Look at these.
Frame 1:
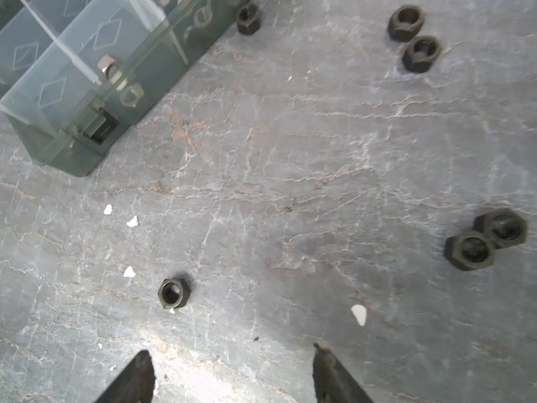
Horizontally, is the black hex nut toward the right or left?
left
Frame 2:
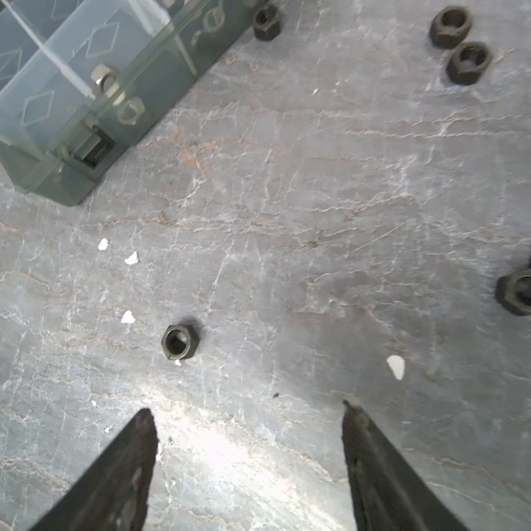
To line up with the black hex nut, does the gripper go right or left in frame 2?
left
